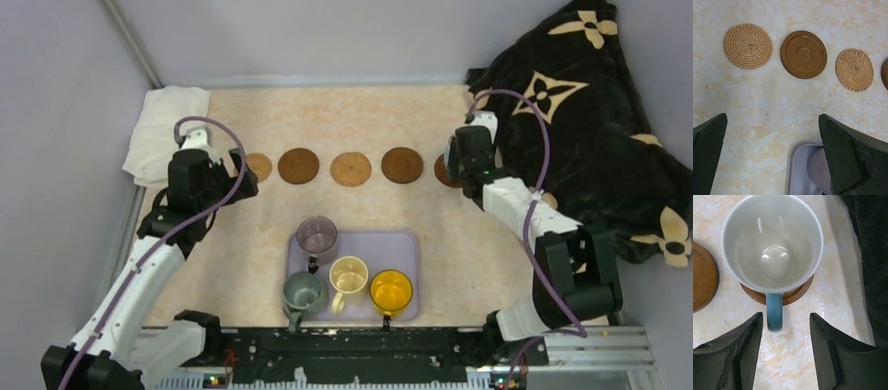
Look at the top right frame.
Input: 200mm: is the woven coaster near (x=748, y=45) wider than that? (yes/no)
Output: no
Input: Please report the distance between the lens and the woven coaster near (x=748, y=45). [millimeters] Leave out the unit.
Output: 324
